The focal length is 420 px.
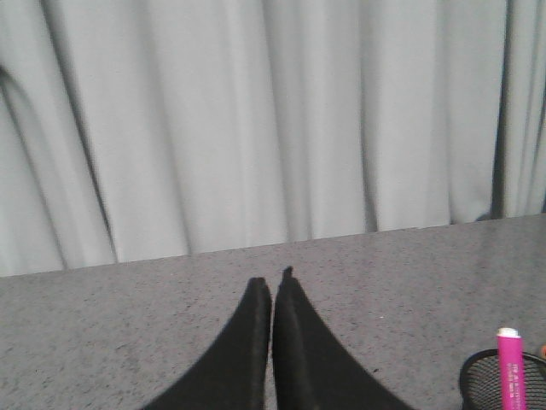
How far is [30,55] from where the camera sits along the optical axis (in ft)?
1.660

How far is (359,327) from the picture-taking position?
0.491 metres

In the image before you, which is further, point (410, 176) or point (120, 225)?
point (410, 176)

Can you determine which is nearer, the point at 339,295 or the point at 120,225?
the point at 339,295

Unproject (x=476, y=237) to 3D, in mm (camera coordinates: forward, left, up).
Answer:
(671, -321, -79)

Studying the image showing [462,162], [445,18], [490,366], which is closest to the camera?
[490,366]

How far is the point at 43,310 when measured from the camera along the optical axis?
1.743 feet

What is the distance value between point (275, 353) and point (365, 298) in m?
0.466

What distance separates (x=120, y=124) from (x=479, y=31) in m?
0.528

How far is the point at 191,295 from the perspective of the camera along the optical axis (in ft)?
1.811

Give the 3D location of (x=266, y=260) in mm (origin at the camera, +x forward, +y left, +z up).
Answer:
(625, 11, -107)

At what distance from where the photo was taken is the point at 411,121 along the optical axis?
634mm

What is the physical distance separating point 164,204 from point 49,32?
25.7 centimetres

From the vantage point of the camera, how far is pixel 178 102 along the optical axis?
597 mm

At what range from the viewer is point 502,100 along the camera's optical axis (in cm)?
67.3

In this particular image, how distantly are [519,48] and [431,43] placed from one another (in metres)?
0.147

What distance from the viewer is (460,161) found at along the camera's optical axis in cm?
71.3

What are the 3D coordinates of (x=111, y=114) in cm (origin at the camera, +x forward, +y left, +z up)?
(54.5, 20.9, 9.5)

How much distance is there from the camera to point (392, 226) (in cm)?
70.4

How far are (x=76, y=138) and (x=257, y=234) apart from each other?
11.32 inches

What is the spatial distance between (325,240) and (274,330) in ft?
1.910

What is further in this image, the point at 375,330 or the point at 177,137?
the point at 177,137

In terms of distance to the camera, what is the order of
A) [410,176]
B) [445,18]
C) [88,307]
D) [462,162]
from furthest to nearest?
[462,162]
[410,176]
[445,18]
[88,307]
